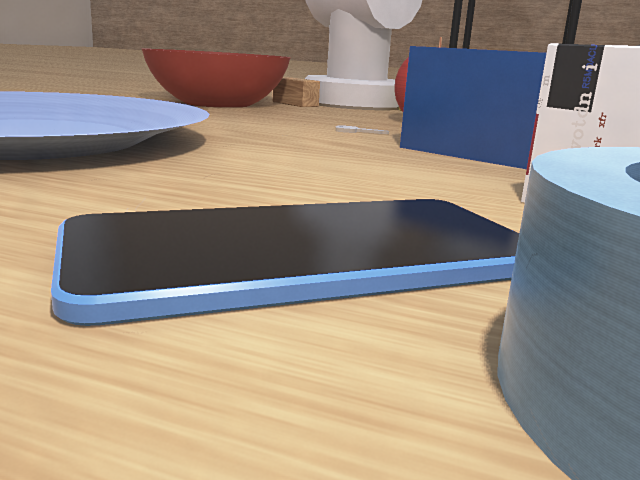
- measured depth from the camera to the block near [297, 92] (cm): 71.1
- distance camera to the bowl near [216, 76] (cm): 60.3
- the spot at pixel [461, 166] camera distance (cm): 38.4
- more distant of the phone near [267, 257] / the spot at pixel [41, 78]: spot at pixel [41, 78]
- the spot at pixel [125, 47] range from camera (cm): 375.4
